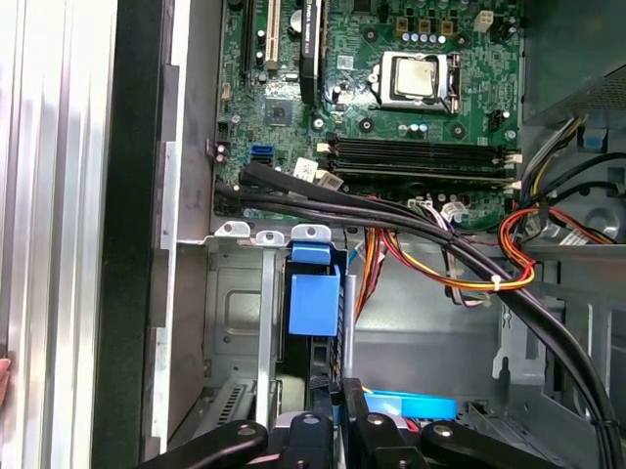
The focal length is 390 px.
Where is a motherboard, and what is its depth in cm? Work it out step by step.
Location: (381, 98)
Edges: (218, 106), (518, 115)
Size in the image = sqrt((518 - 218)**2 + (115 - 106)**2) = 300 px
Actual size ~ 24.5 cm
Depth = focal length * actual size / size in the image = 390 * 24.5 / 300 = 31.9 cm
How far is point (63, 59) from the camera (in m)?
0.327
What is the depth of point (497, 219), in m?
0.314
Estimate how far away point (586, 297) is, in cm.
23.1
